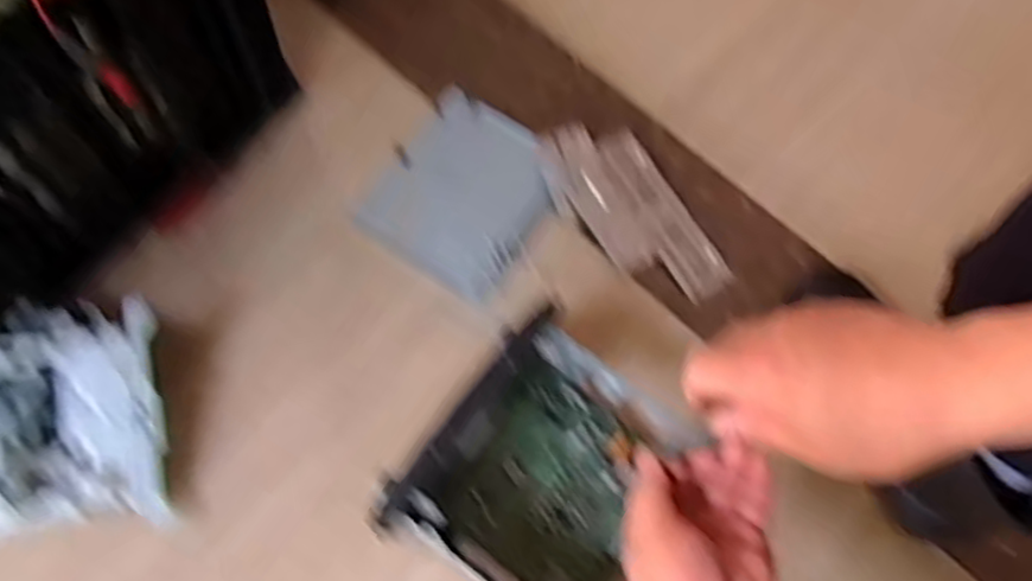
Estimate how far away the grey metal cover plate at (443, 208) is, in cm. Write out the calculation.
Edges: (519, 123), (415, 266)
Actual size ≈ 17.0 cm
Apparent size = √((519 − 415)² + (266 − 123)²) = 177 px
Focal length ≈ 800 px
Depth = focal length × actual size ÷ apparent size = 800 × 17.0 ÷ 177 = 76.8 cm
